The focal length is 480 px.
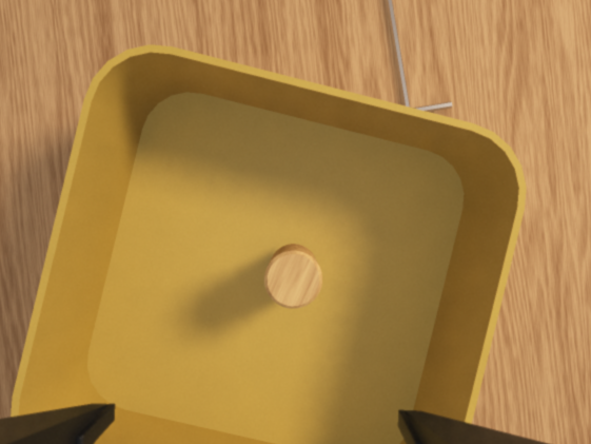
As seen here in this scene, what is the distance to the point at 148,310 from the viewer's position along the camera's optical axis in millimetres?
275

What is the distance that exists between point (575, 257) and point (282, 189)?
0.18 meters

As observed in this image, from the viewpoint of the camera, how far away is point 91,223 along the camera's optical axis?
0.23 metres

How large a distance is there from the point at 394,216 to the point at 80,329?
181 millimetres

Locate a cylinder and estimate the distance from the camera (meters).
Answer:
[293,276], 0.224 meters

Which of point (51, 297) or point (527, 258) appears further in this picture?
point (527, 258)

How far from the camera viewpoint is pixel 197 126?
27.3cm

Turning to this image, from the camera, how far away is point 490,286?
21.5 centimetres

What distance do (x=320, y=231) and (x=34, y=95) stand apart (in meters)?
0.18

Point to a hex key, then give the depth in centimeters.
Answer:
(399,58), 27.2 centimeters

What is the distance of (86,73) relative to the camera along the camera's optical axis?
10.83 inches

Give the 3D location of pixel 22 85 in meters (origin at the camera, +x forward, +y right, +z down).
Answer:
(0.275, -0.154, -0.077)

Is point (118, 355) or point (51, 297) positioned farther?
point (118, 355)

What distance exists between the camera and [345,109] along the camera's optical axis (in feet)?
0.74

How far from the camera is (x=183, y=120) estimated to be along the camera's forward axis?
27.3cm

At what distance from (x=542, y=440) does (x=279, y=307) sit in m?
0.17

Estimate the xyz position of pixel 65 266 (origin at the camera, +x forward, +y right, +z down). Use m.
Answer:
(0.220, -0.104, 0.020)

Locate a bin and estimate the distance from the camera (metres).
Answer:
(204, 240), 0.274 metres

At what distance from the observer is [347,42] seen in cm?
27.5
